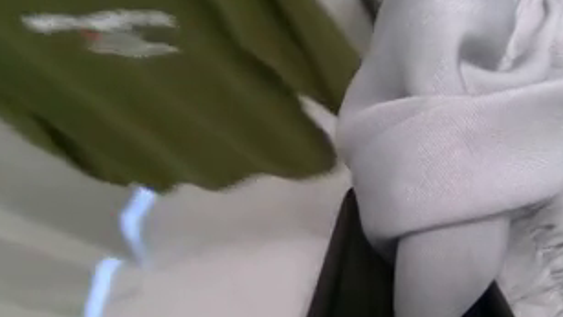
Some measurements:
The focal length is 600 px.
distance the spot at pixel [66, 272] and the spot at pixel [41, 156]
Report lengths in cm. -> approximately 29.5cm
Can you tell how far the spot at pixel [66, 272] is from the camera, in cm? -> approximately 142.1cm
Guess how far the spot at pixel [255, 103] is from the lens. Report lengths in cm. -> approximately 69.4cm
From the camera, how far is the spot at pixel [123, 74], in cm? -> approximately 66.5cm
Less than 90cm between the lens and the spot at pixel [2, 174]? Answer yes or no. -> no
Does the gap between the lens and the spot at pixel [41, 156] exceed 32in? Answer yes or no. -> yes
